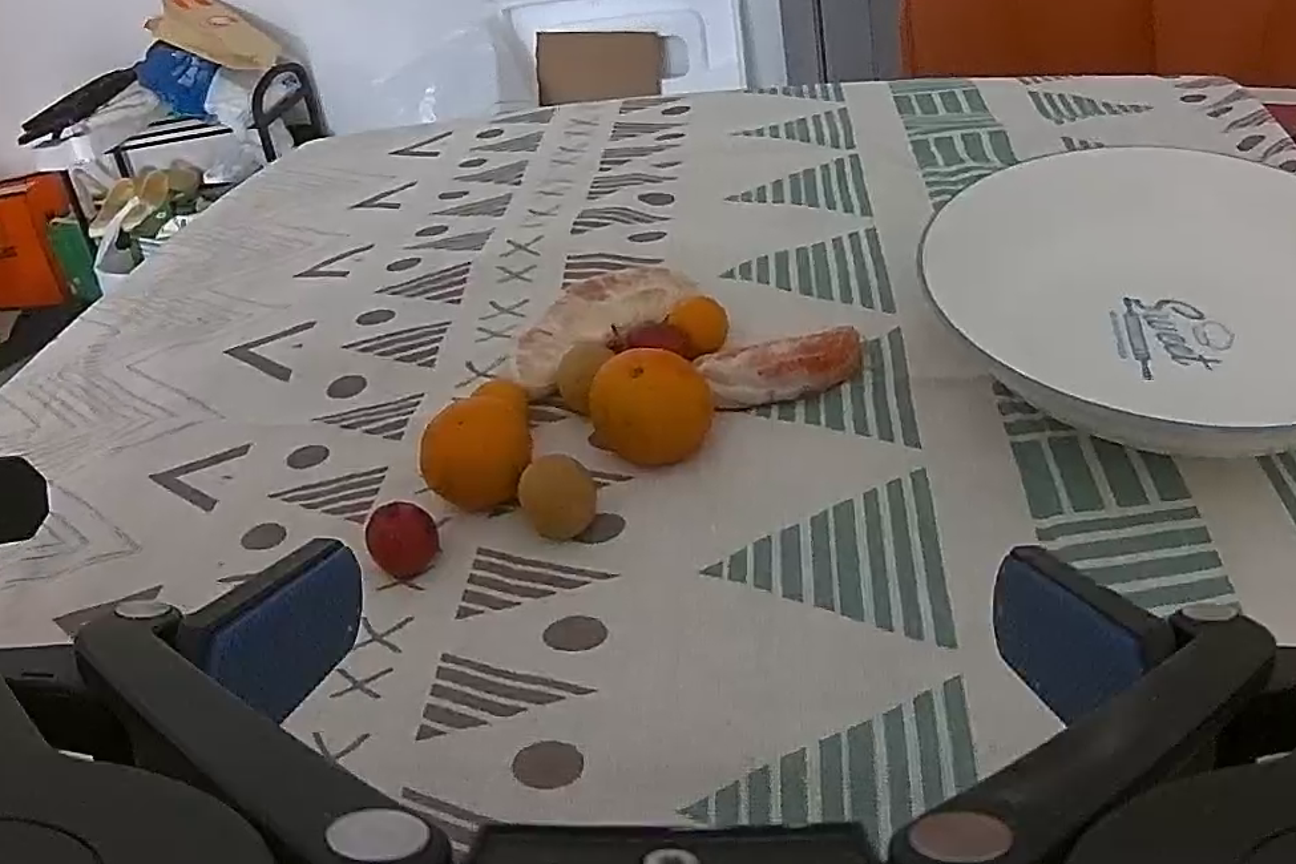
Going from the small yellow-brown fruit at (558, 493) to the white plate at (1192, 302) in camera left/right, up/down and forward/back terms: 249 mm right, 62 mm up and 52 mm forward.
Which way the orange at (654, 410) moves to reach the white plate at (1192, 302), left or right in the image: right.
